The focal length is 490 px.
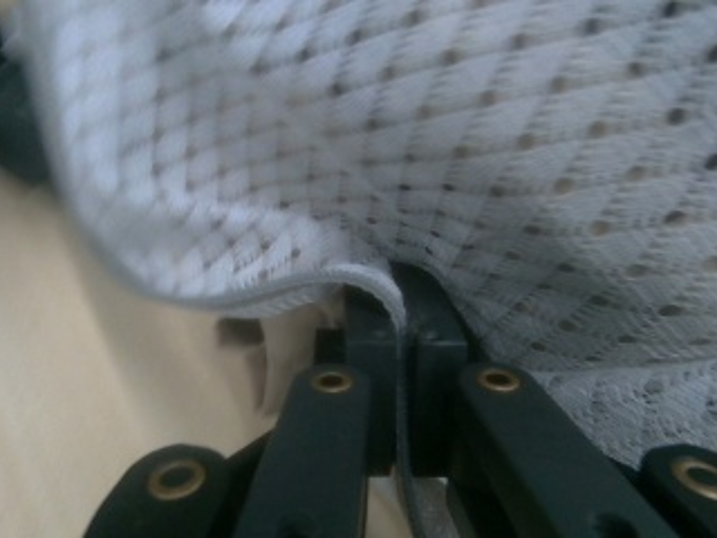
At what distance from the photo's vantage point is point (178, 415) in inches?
5.04

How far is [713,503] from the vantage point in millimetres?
52

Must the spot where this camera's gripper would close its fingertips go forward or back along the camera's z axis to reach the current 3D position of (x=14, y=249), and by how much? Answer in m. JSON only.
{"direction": "forward", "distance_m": 0.023}

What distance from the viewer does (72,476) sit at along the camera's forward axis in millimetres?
120

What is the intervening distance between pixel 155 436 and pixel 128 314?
3.4 cm

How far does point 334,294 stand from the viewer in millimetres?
96

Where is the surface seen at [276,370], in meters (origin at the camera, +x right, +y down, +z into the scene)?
(-0.020, 0.025, 0.117)

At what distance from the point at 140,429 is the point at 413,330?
87mm

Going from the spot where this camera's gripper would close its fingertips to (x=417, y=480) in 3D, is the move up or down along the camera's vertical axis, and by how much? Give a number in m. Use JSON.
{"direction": "down", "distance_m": 0.030}

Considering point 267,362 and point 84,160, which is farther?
point 267,362

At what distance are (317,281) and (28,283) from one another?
0.315 ft

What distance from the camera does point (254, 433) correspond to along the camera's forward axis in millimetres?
129

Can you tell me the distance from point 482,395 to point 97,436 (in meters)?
0.105

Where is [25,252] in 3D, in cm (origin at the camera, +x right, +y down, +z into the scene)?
(-9.6, -0.5, 13.6)

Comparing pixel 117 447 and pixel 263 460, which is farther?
pixel 117 447

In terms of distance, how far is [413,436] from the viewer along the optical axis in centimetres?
8.2

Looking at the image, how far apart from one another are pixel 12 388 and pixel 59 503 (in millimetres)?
32

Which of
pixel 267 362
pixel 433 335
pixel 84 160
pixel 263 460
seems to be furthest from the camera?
pixel 267 362

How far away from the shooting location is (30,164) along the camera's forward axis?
13.6 cm

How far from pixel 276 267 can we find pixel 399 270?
24 mm

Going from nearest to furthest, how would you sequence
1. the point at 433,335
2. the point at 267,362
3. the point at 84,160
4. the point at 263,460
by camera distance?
1. the point at 263,460
2. the point at 433,335
3. the point at 84,160
4. the point at 267,362

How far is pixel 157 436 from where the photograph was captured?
0.126 m

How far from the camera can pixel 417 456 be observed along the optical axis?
0.083m

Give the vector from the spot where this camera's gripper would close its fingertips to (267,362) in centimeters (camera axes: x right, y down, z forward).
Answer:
(-2.7, 1.7, 0.9)

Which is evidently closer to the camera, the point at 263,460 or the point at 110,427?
the point at 263,460

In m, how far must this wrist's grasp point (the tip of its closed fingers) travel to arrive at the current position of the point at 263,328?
0.032

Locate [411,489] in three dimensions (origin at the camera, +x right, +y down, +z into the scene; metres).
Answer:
(0.009, 0.038, 0.084)
